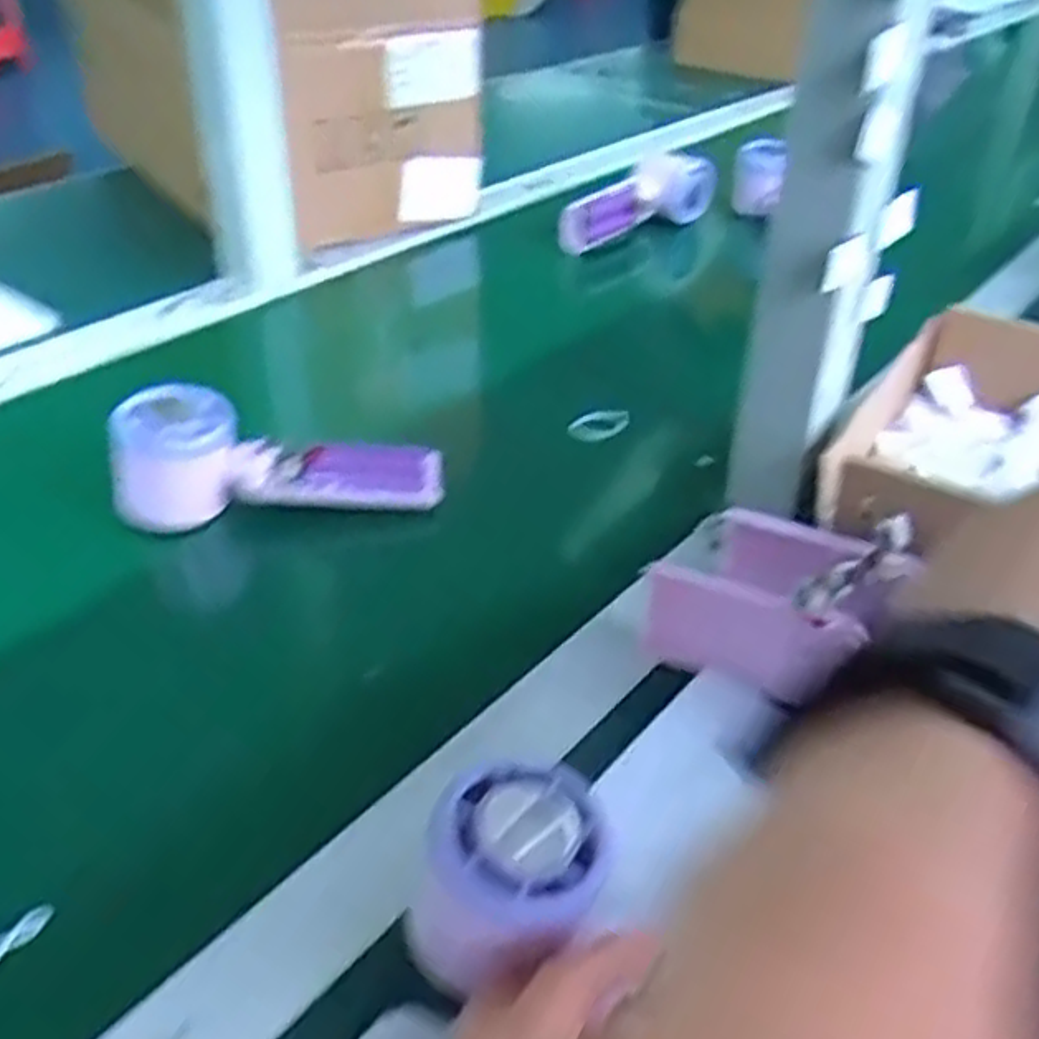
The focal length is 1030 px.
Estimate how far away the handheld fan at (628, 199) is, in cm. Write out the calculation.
Edges: (557, 222), (717, 176)
Actual size ≈ 14.6 cm
Size in pixels = sqrt((717 - 557)^2 + (222 - 176)^2) = 166 px
Depth = focal length * actual size / size in pixels = 1030 * 14.6 / 166 = 90.6 cm
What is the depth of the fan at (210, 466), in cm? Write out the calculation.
Edges: (110, 475), (437, 451)
Actual size ≈ 17.5 cm
Size in pixels = sqrt((437 - 110)^2 + (475 - 451)^2) = 328 px
Depth = focal length * actual size / size in pixels = 1030 * 17.5 / 328 = 55.0 cm
